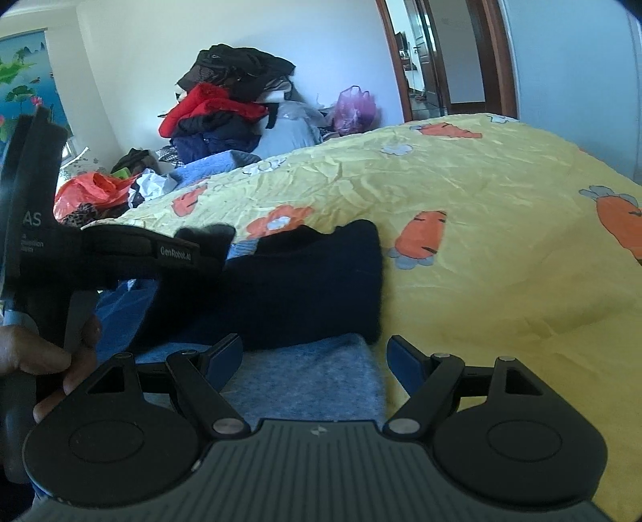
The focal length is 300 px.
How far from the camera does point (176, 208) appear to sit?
1.888 feet

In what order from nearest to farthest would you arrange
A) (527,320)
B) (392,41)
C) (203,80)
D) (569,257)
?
(527,320) → (569,257) → (203,80) → (392,41)

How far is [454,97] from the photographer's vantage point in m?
3.167

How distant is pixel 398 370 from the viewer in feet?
0.372

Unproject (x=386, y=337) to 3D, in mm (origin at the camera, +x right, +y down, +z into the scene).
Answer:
(49, 49, 203)

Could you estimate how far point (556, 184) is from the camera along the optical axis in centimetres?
28.8

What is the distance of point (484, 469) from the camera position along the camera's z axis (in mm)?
39

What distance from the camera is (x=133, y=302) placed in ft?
0.977

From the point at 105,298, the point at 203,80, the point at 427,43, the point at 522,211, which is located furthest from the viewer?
the point at 427,43

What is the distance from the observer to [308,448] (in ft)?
0.165

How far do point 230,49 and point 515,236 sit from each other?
2.163m

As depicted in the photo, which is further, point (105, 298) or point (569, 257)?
point (105, 298)

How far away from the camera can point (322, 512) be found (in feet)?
0.114

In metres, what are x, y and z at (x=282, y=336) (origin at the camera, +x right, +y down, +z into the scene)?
(-0.026, 0.051, 0.223)

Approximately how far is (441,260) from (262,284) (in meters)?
0.161

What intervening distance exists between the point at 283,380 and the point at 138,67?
9.918 feet

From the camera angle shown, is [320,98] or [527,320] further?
[320,98]

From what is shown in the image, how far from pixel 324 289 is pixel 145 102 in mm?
2901

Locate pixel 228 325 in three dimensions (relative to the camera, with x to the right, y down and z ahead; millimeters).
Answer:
(-73, 47, 236)

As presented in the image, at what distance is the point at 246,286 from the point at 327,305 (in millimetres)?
81

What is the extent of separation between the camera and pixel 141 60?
1.861m

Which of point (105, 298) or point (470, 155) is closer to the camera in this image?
point (105, 298)

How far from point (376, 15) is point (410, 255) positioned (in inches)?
91.20
